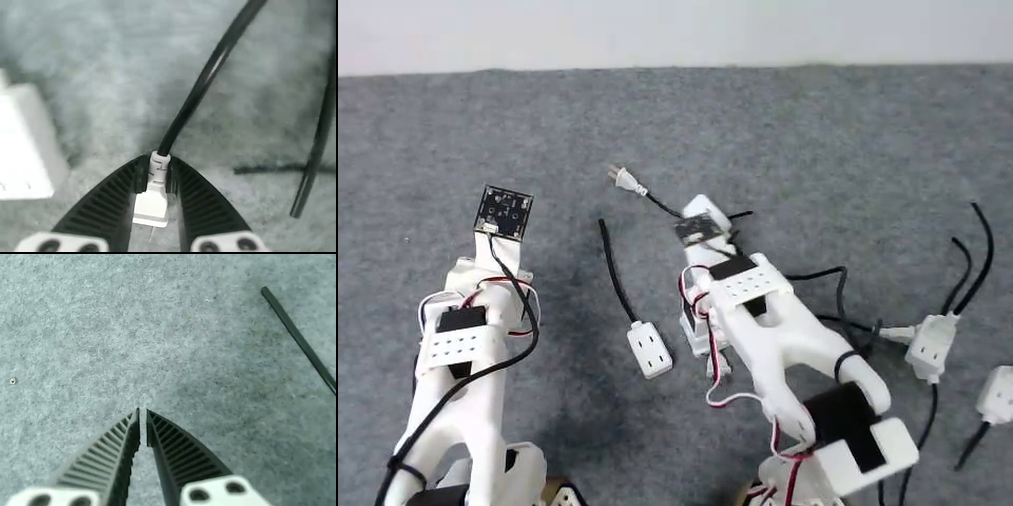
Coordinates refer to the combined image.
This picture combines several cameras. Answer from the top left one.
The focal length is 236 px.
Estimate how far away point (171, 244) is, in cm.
14.7
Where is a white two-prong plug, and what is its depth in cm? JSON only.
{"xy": [151, 202], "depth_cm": 12.0}
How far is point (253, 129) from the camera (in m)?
0.11
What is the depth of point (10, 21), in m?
0.09
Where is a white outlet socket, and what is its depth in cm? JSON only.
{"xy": [23, 147], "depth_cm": 9.4}
